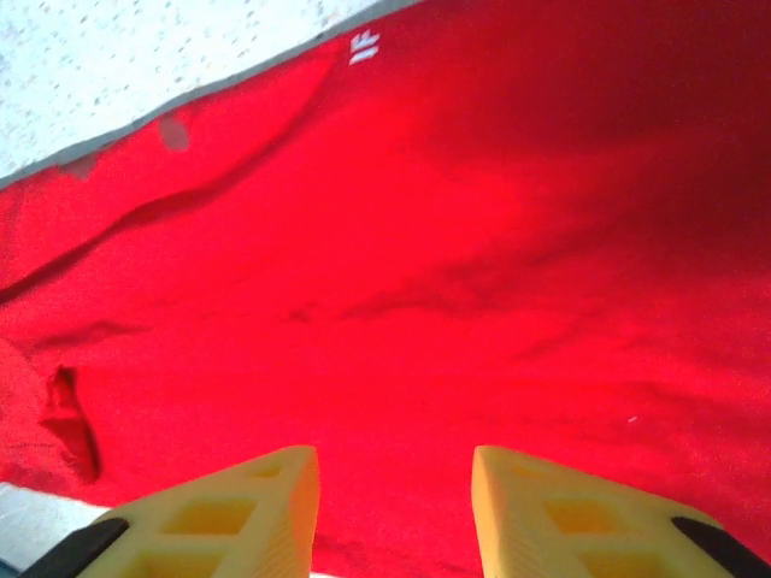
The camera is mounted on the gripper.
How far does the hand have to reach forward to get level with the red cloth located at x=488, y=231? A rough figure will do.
0.07 meters

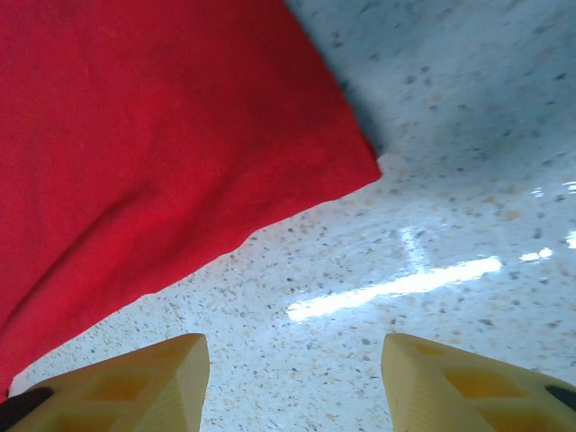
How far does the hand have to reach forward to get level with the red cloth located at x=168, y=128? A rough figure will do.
0.08 meters

